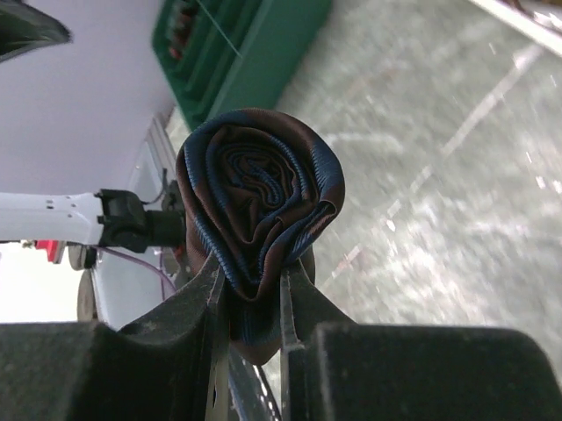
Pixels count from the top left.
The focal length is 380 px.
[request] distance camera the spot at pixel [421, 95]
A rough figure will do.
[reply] The spot at pixel [421, 95] sits about 13 inches away.
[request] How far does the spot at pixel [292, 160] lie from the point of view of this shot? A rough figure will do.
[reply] Approximately 5 inches.
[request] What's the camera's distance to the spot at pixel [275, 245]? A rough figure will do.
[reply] That's 5 inches.
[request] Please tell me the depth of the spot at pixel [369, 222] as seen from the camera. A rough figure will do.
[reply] Looks like 15 inches.
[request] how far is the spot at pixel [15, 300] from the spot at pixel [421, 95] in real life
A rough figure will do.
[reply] roughly 117 inches
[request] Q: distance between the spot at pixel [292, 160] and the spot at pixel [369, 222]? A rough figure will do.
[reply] Around 10 inches, point to point.
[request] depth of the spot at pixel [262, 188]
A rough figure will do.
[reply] Its depth is about 5 inches.
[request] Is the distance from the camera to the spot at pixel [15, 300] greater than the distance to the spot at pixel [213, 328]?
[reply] Yes
